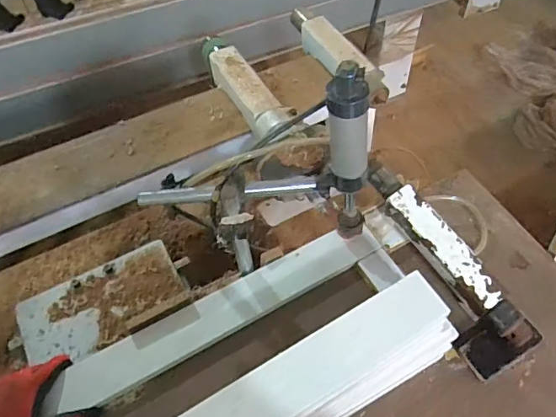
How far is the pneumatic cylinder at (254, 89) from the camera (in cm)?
91.0
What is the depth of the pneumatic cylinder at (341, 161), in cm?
60.6
